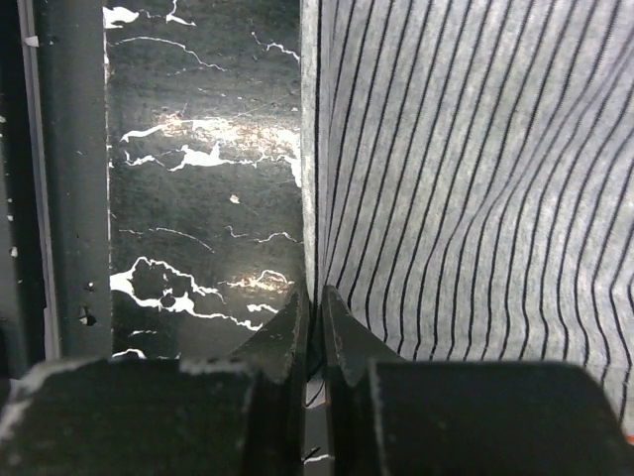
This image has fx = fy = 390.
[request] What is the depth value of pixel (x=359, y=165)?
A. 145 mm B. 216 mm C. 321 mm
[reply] A
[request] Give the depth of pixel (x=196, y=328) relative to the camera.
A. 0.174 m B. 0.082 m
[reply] A
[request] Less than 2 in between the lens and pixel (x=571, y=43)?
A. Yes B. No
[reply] B
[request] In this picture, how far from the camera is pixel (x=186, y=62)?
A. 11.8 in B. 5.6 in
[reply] B
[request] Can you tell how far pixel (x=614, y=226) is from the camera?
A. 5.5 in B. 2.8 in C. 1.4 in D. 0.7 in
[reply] A
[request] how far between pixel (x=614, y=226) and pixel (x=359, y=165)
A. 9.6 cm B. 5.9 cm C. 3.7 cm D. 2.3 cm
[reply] A
